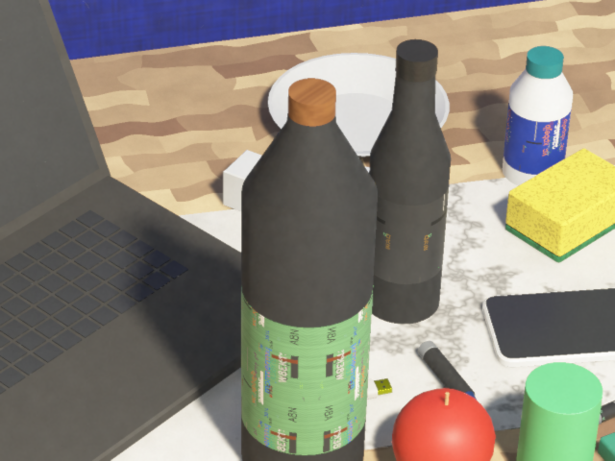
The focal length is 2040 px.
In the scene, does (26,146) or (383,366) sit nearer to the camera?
(383,366)

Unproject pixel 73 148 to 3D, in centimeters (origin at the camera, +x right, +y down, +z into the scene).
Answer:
(-19.1, -6.7, 166.9)

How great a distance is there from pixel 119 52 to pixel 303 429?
0.734m

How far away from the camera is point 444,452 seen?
139.2cm

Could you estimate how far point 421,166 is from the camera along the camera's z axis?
148.5cm

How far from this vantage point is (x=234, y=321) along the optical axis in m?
1.553

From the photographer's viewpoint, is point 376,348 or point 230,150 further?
point 230,150

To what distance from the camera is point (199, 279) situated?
159.2 cm

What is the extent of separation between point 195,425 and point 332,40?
0.528 meters

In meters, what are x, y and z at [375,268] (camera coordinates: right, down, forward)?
(0.051, 0.029, 1.552)

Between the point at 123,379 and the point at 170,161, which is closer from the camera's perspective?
the point at 123,379

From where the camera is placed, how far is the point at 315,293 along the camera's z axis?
1.312 metres

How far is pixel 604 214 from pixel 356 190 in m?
0.413

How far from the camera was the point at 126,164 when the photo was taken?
68.12 inches

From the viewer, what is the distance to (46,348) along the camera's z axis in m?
1.523

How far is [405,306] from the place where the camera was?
156.2 centimetres

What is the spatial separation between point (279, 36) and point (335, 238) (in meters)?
0.633
